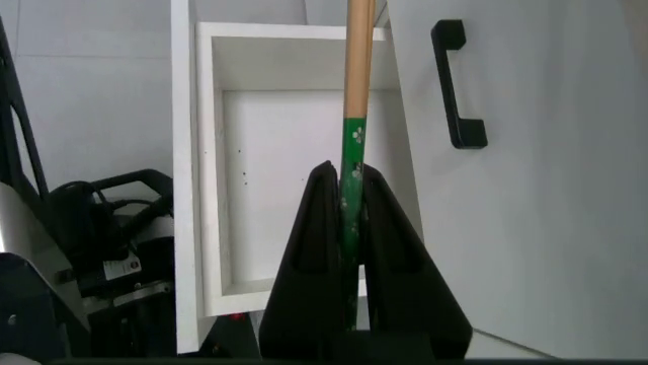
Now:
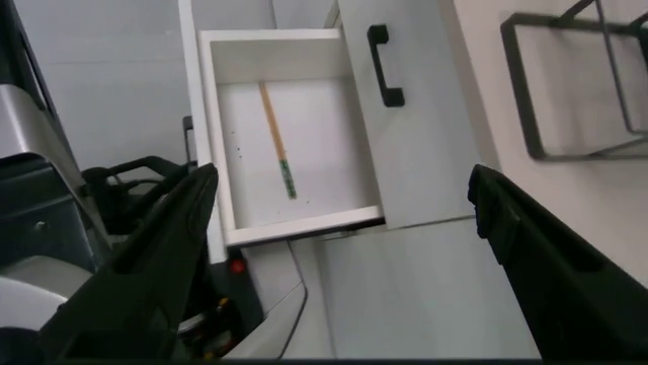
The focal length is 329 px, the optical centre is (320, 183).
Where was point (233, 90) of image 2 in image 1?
[244, 99]
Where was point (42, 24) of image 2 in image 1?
[57, 15]
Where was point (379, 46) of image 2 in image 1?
[449, 52]
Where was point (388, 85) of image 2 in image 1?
[461, 114]
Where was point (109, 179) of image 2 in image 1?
[92, 196]
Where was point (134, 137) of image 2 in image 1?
[141, 142]
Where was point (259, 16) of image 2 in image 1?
[289, 14]
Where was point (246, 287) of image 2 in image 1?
[245, 338]
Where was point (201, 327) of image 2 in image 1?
out of view
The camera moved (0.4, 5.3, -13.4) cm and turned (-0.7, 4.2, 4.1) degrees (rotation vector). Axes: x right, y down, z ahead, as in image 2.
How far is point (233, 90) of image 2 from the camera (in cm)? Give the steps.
In image 1: (244, 99)
Lens distortion: small
Corrected for the turn = (244, 99) rotated by (0.7, -4.2, -4.1) degrees = (212, 100)
Parallax in x = 212 − 233 = -21 px
Pixels from centre = 212 − 320 = -108 px
Depth = (focal length × move right − pixels from centre × move ahead) ÷ parallax = (329 × 0.4 − (-108) × (-13.4)) ÷ (-21) = (131.6 − 1447.2) ÷ (-21) = -1315.6 ÷ (-21) = 62.6 cm
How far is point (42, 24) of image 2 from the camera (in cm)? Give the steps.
In image 1: (57, 15)
Lens distortion: small
Corrected for the turn = (57, 15) rotated by (0.7, -4.2, -4.1) degrees = (0, 20)
Parallax in x = 0 − 42 = -42 px
Pixels from centre = 0 − 320 = -320 px
Depth = (focal length × move right − pixels from centre × move ahead) ÷ parallax = (329 × 0.4 − (-320) × (-13.4)) ÷ (-42) = (131.6 − 4288) ÷ (-42) = -4156.4 ÷ (-42) = 99.0 cm
